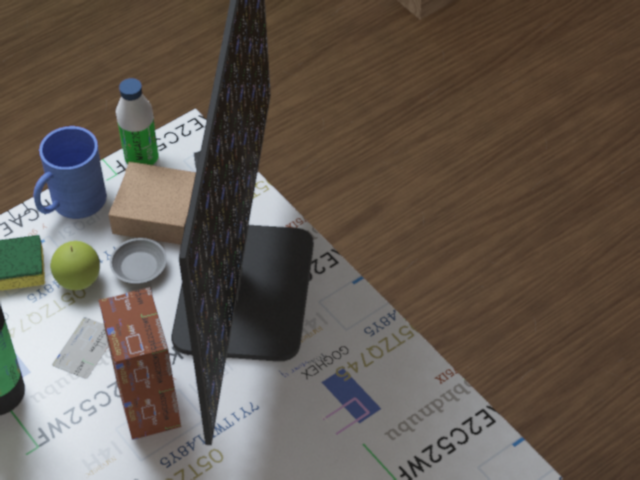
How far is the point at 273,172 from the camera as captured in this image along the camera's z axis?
10.011 ft

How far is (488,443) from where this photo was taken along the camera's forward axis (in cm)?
192.5

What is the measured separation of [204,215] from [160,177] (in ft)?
1.67

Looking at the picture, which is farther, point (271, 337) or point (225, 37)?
point (271, 337)

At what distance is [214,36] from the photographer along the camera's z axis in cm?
329.6

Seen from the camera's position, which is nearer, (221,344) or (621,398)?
(221,344)

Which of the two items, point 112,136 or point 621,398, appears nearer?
point 621,398

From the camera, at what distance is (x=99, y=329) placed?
2044 mm

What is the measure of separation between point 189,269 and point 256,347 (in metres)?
0.44

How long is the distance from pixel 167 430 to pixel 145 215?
32.3cm

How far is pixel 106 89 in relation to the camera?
3203mm

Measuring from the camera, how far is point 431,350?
2014 mm

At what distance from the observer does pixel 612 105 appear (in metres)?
3.15

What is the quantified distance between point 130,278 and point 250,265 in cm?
16.3

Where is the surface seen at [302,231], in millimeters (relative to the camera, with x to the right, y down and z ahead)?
(-24, -12, 2130)

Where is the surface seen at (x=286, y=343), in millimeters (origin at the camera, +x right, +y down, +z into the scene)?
(-43, 134, 2013)

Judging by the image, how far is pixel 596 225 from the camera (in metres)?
2.95
